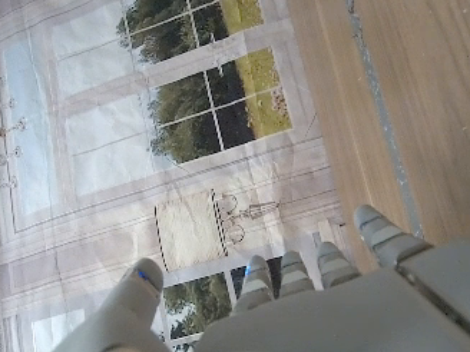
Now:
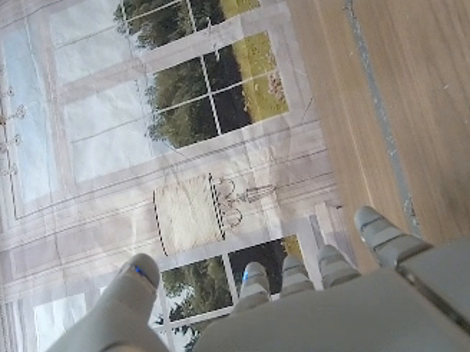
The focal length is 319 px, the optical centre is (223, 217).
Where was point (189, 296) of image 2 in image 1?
[191, 314]
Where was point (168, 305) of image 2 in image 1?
[169, 322]
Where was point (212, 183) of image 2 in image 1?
[215, 199]
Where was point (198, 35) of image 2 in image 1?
[201, 50]
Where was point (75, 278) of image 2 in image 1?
[74, 293]
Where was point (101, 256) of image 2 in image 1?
[100, 272]
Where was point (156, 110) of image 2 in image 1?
[159, 125]
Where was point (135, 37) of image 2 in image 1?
[138, 51]
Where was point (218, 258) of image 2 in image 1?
[220, 275]
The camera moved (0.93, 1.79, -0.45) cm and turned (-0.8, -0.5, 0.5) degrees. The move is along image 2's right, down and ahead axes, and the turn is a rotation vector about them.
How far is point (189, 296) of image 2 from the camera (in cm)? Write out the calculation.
Same point in image 1: (191, 314)
Lens distortion: small, but non-square pixels can throw off triangulation
Depth ~ 54.1 cm
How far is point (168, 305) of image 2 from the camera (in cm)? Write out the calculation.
Same point in image 1: (169, 322)
Lens distortion: small, but non-square pixels can throw off triangulation
Depth ~ 54.4 cm
